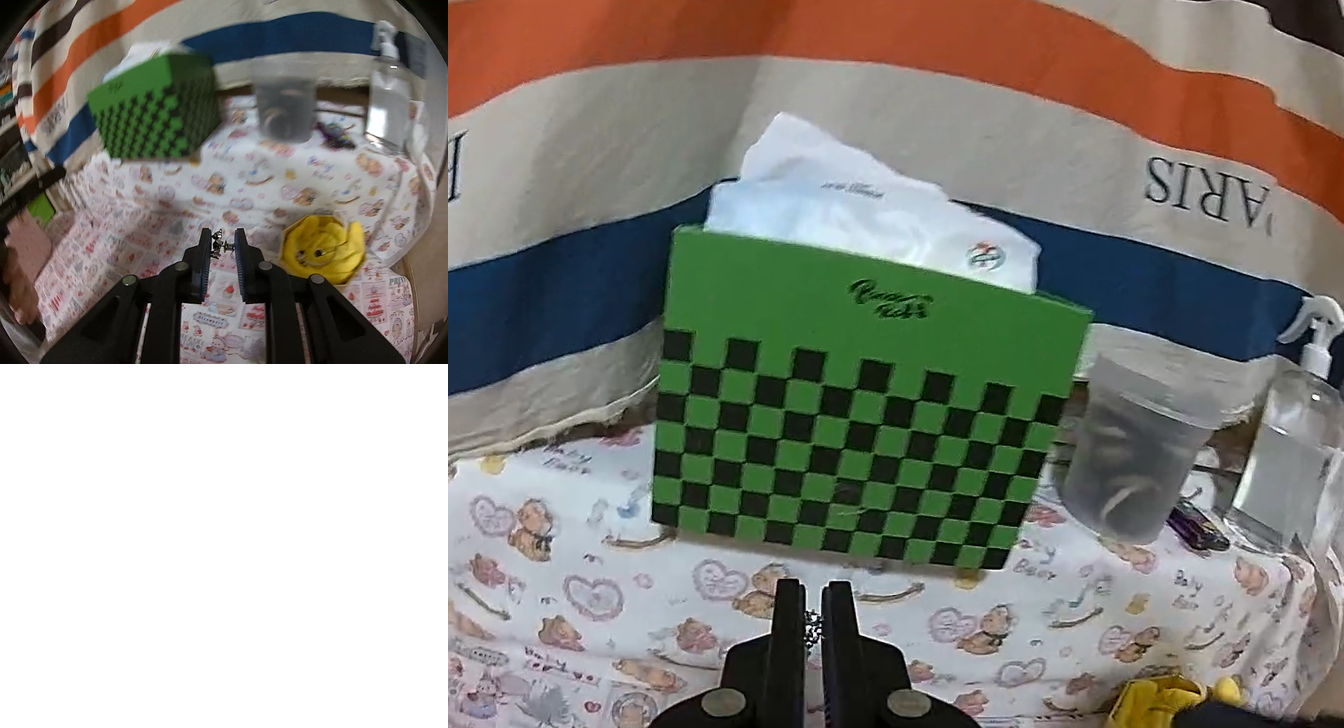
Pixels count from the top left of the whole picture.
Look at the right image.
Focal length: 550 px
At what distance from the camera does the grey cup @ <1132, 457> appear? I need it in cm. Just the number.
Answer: 31.2
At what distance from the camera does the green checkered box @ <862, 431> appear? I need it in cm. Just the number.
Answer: 22.3
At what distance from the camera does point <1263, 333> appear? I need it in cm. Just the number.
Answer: 37.0
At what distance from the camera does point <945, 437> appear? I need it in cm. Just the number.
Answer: 23.0
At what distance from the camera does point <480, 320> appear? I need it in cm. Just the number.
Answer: 19.8
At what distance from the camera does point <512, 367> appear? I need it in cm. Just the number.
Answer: 21.9
